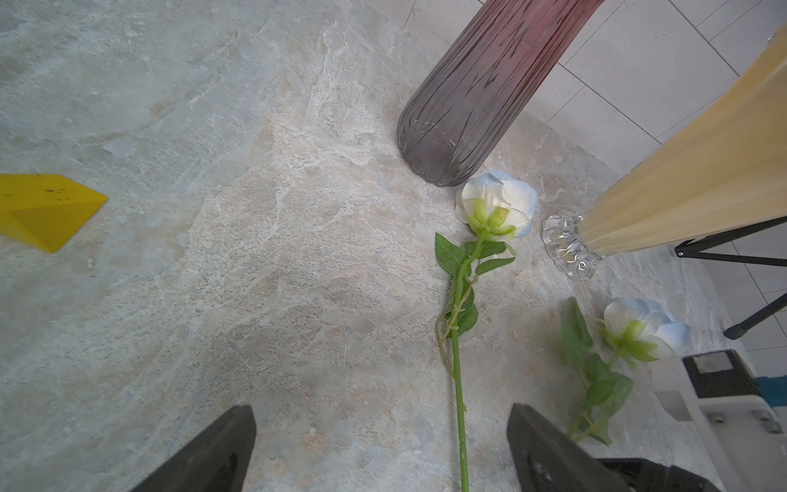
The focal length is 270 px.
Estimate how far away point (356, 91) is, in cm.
31.3
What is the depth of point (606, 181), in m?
0.526
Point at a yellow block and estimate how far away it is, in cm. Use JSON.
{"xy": [64, 209], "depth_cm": 14.4}
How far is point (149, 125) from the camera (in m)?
0.200
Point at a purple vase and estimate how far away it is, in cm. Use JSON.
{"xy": [465, 105], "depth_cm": 24.8}
